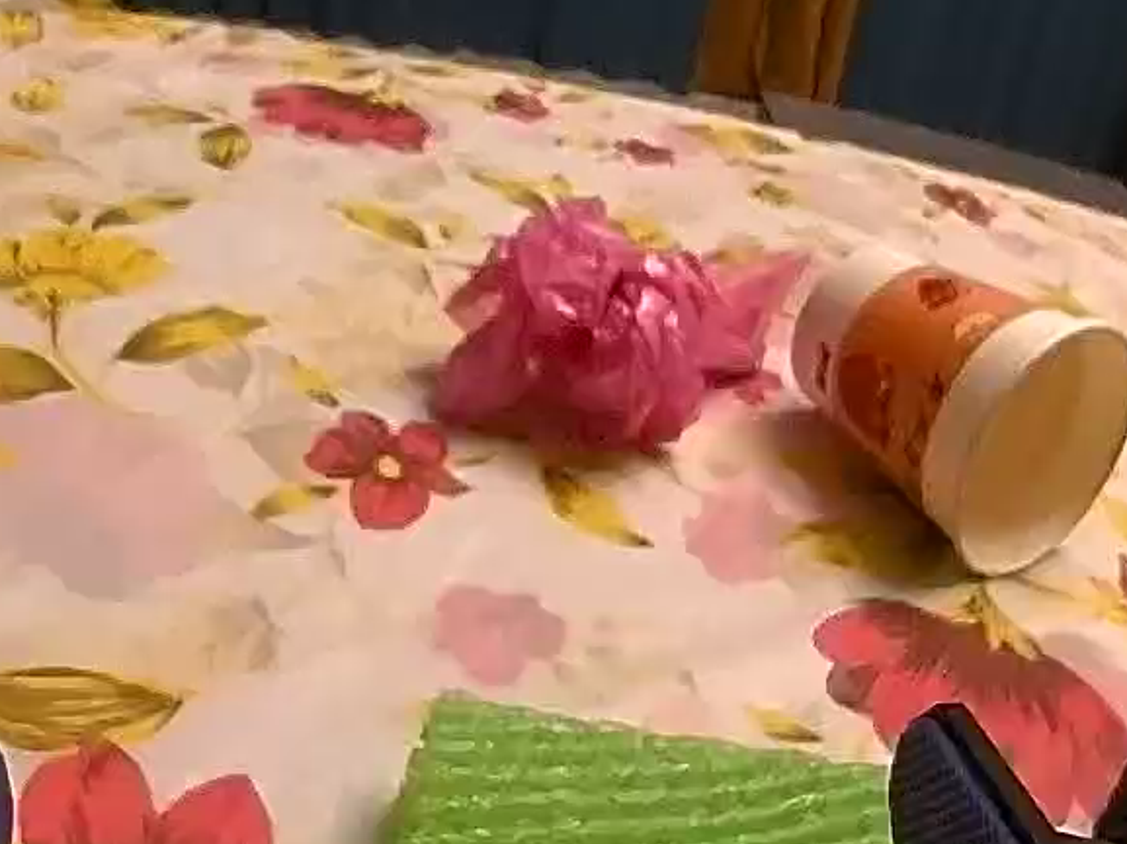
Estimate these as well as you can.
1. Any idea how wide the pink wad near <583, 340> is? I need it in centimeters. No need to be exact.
Around 6 cm
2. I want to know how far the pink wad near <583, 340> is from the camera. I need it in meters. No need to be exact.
Around 0.29 m
